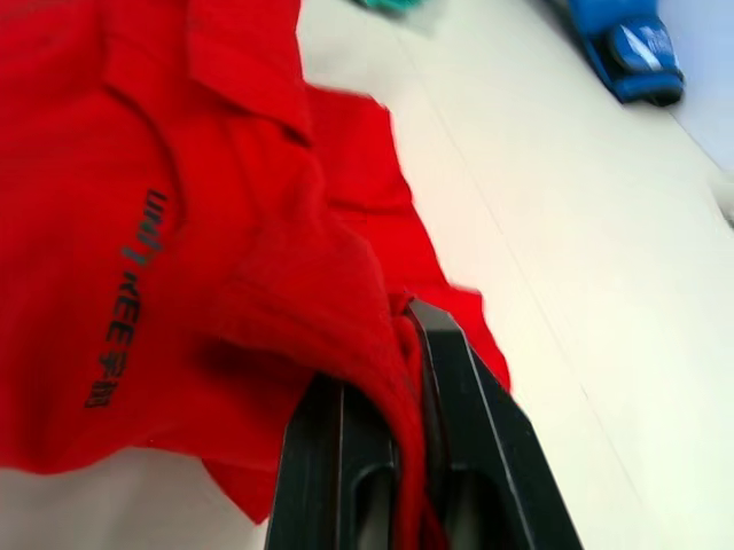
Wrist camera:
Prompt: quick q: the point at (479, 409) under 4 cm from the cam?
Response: No.

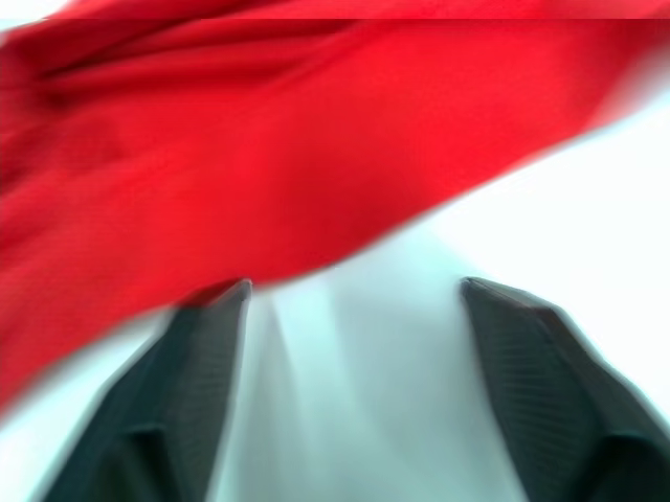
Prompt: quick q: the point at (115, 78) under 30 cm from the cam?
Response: Yes.

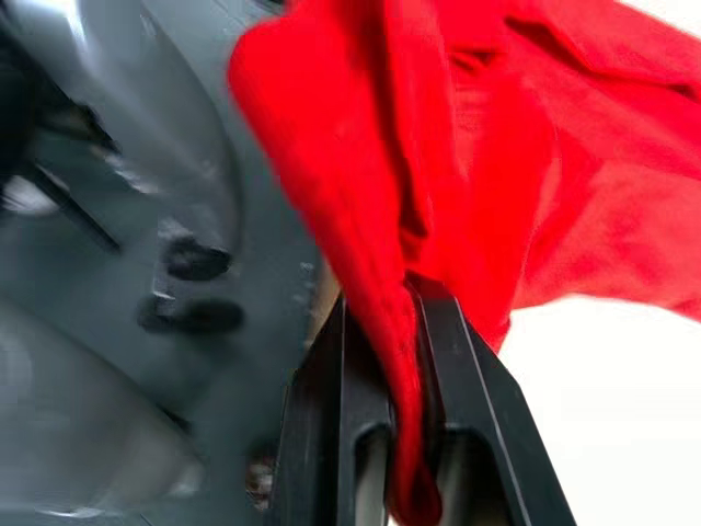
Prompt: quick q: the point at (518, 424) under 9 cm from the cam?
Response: Yes.

